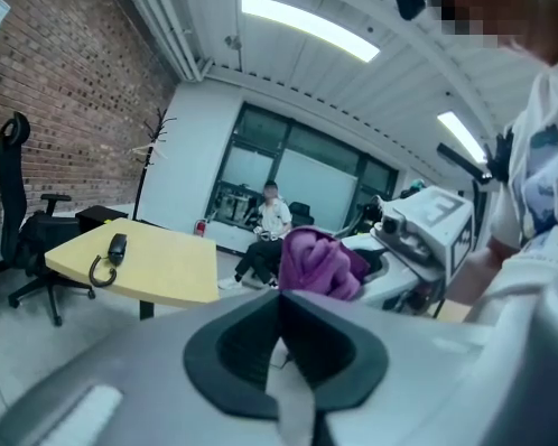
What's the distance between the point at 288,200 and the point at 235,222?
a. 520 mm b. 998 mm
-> b.
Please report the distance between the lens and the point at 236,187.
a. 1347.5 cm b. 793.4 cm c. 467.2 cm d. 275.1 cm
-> d.
